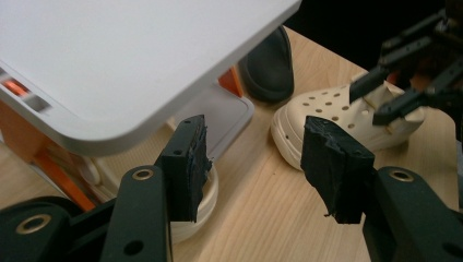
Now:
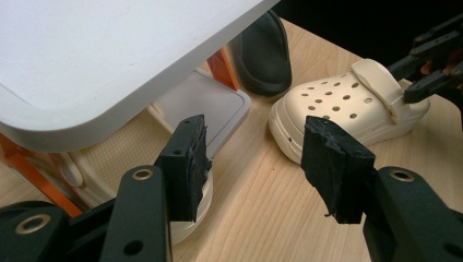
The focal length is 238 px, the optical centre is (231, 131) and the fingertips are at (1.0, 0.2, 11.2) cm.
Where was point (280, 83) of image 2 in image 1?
[282, 91]
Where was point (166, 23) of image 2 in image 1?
[185, 42]
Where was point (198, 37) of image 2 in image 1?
[214, 56]
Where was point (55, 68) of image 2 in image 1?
[93, 84]
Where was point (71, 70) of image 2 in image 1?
[107, 86]
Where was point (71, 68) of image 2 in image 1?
[107, 84]
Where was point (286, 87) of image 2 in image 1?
[288, 96]
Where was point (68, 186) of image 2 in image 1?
[85, 184]
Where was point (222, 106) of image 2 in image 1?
[227, 112]
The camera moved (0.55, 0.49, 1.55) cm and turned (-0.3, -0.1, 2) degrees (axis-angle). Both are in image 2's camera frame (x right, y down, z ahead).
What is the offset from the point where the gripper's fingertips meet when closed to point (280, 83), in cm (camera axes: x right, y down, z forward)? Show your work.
Same point in image 1: (282, 91)
Lens distortion: small
Corrected for the turn = (282, 91) rotated by (0.3, 0.1, -2) degrees = (281, 88)
Shift in y = 88 - 83 = 5 px, too small to triangulate
Depth by eye ≈ 34.7 cm
Right of the camera = (x - centre x) × depth / focal length = (280 - 231) × 34.7 / 238 = 7.1 cm
Down from the camera = (y - centre y) × depth / focal length = (83 - 131) × 34.7 / 238 = -7.0 cm
Offset = (right, down, depth) - fingertips = (7.1, -7.0, 34.7) - (1.0, 0.2, 11.2) = (6.1, -7.2, 23.5) cm
Between the fingers? no
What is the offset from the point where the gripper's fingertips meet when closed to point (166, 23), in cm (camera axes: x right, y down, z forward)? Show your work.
Same point in image 1: (185, 42)
Lens distortion: small
Corrected for the turn = (185, 42) rotated by (0.3, 0.1, -2) degrees = (182, 42)
Shift in y = 42 - 23 = 19 px
Pixels from centre = 42 - 131 = -89 px
Depth = (focal length × move down - pixels from centre × move ahead) / shift = (238 × 0.49 - (-89) × 1.55) / 19 = (116.62 - (-137.95)) / 19 = 254.57 / 19 = 13.4 cm
Right of the camera = (x - centre x) × depth / focal length = (166 - 231) × 13.4 / 238 = -3.7 cm
Down from the camera = (y - centre y) × depth / focal length = (23 - 131) × 13.4 / 238 = -6.1 cm
Offset = (right, down, depth) - fingertips = (-3.7, -6.1, 13.4) - (1.0, 0.2, 11.2) = (-4.7, -6.3, 2.2) cm
Between the fingers? no
